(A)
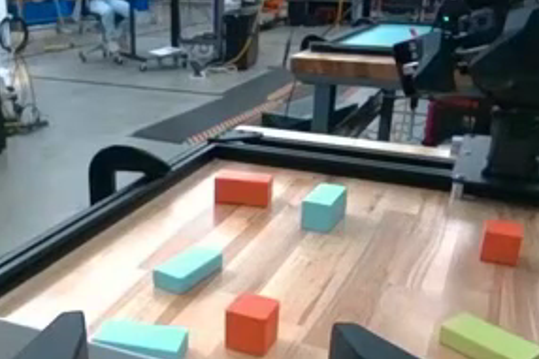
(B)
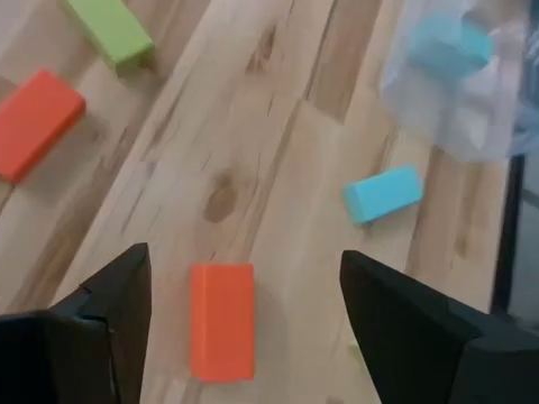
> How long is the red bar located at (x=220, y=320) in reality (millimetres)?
Roughly 61 mm at its longest.
